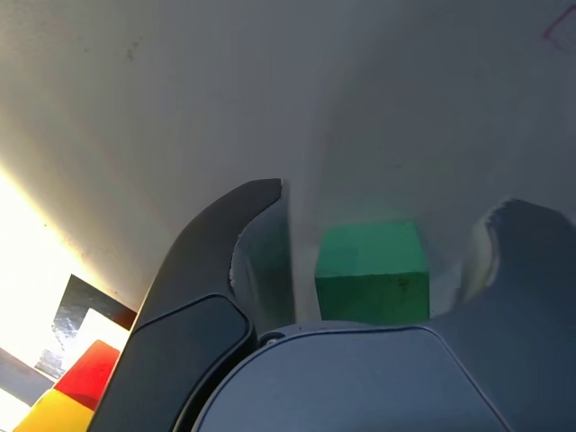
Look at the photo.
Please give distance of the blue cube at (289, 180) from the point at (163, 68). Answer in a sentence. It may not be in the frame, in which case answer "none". none
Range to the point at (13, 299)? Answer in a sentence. The depth is 22.1 cm.
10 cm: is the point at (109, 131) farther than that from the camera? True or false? True
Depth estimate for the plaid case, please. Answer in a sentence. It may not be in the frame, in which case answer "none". none
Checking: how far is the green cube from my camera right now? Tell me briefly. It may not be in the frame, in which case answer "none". Looks like 12.4 cm.
